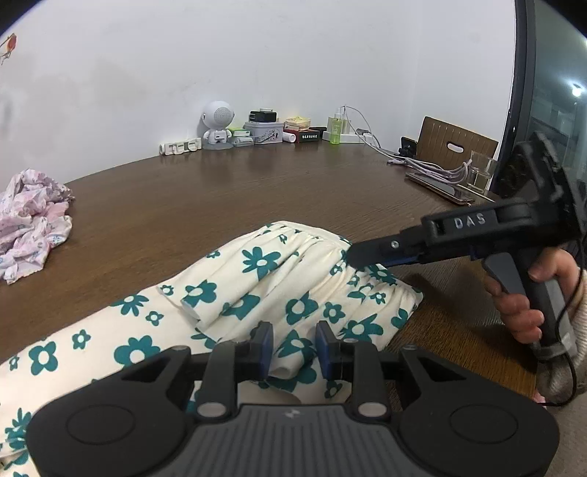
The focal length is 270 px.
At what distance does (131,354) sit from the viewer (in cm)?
14.2

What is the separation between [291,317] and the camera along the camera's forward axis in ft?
0.569

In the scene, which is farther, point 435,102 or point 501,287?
point 435,102

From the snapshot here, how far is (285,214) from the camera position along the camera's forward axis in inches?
13.49

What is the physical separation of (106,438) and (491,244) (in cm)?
22.1

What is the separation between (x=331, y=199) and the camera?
0.403 metres

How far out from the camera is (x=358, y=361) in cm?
8.4

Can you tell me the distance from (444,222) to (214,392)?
153 mm

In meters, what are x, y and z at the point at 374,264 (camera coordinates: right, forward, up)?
(0.062, 0.202, 0.001)

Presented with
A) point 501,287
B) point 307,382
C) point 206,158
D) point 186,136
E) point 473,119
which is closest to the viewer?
point 307,382

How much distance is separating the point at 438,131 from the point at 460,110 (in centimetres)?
26.4

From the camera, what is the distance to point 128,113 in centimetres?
48.8

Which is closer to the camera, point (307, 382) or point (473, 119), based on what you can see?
point (307, 382)

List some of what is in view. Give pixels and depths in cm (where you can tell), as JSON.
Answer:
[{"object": "crumpled pink garment", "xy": [29, 227]}, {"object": "white robot speaker", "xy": [218, 124], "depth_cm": 62.1}, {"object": "brown table", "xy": [220, 191], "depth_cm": 39.6}]

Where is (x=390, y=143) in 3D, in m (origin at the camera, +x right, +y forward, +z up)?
(0.524, 1.295, 0.655)

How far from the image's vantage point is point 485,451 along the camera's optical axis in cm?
3.7

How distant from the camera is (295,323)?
0.170 meters

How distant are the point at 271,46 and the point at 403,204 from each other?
0.657 meters
